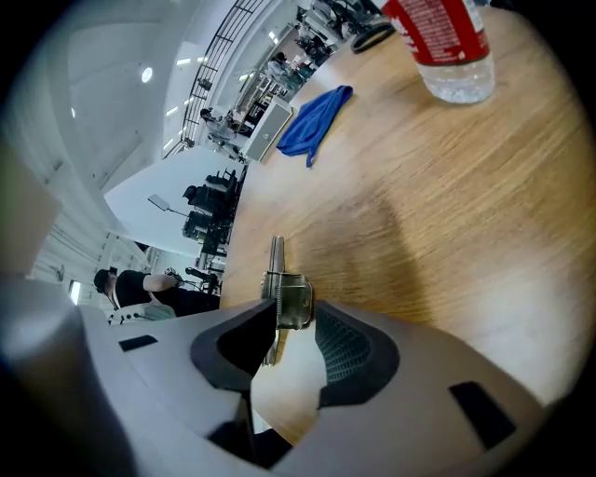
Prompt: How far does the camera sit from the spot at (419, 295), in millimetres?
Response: 68 millimetres.

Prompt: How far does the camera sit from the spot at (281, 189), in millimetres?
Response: 282 millimetres.

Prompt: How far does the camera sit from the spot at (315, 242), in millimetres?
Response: 162 millimetres.

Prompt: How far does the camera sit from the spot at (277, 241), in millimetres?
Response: 215 millimetres.

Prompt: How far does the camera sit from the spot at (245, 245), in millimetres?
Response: 390 millimetres.

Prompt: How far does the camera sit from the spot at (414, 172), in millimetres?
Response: 85 millimetres.

